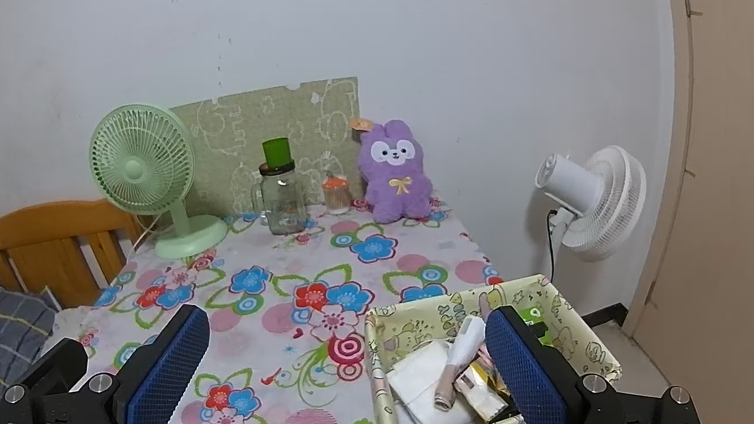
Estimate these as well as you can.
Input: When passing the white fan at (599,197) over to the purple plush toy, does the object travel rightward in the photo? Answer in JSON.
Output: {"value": "no"}
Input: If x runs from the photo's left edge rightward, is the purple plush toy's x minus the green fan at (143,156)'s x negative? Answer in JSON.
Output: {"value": "no"}
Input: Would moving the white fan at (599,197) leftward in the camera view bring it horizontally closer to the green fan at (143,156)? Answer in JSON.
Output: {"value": "yes"}
